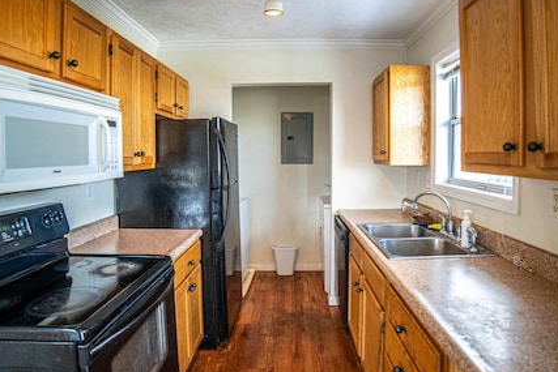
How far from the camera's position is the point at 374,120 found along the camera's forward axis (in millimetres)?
2774

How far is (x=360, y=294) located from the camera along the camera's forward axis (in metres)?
2.03

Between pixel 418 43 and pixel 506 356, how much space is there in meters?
2.46

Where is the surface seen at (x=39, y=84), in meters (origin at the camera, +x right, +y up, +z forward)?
(-0.84, 0.36, 1.11)

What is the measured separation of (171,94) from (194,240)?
47.8 inches

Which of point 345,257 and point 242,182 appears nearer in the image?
point 345,257

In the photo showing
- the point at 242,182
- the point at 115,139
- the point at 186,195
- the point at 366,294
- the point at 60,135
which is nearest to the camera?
the point at 60,135

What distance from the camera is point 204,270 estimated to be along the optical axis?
230cm

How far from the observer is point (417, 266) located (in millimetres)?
1378

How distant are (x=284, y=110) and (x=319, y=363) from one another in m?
2.70

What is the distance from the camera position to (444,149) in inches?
89.8

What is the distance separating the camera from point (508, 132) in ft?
3.29

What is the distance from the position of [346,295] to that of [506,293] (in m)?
1.46

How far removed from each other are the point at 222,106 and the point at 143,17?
94cm

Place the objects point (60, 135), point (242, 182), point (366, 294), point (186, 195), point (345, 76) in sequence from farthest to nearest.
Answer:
1. point (242, 182)
2. point (345, 76)
3. point (186, 195)
4. point (366, 294)
5. point (60, 135)

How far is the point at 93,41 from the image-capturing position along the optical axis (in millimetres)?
1552

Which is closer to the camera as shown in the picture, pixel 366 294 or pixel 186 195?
pixel 366 294

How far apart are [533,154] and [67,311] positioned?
5.20ft

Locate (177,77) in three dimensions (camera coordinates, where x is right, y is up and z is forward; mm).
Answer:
(-853, 926, 2602)

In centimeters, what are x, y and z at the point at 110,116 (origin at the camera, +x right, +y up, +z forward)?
(-79, 33, 148)

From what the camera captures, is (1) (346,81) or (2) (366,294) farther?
(1) (346,81)

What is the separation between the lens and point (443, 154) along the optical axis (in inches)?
89.9

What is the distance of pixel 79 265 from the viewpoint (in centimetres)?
157
